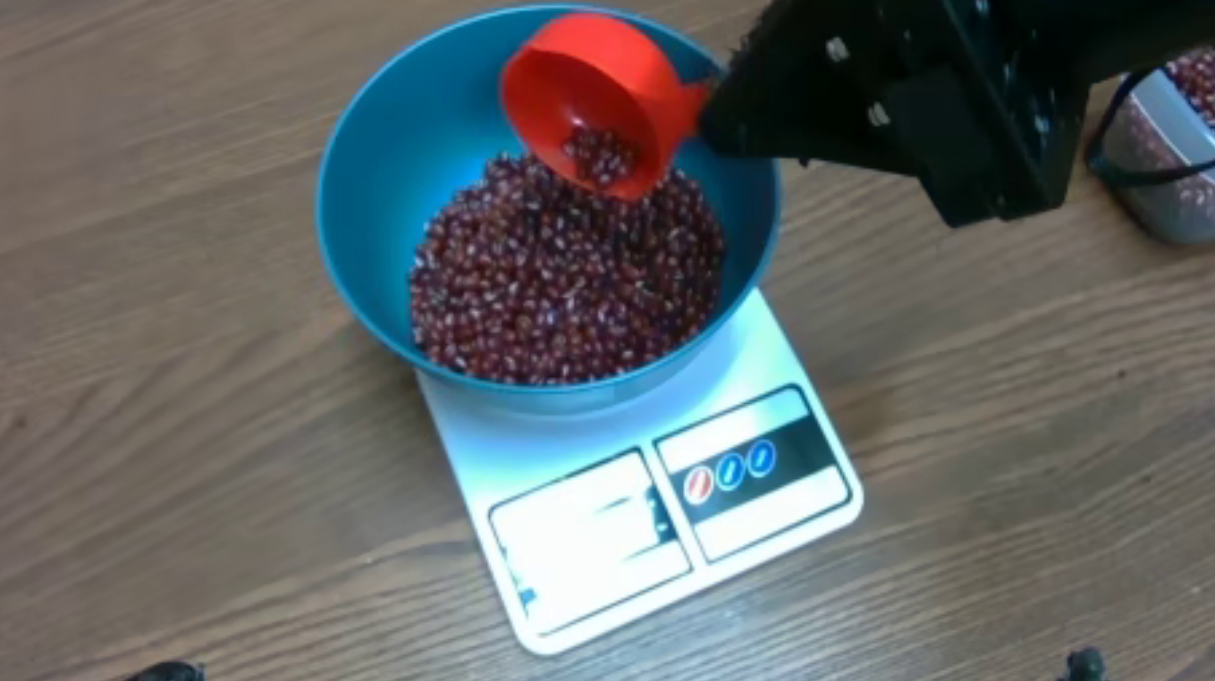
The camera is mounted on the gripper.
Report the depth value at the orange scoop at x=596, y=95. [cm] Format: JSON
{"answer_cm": 28.5}
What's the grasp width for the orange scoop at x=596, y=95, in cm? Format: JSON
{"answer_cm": 5.9}
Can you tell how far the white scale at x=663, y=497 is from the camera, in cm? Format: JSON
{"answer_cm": 35.6}
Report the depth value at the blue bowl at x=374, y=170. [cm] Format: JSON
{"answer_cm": 34.1}
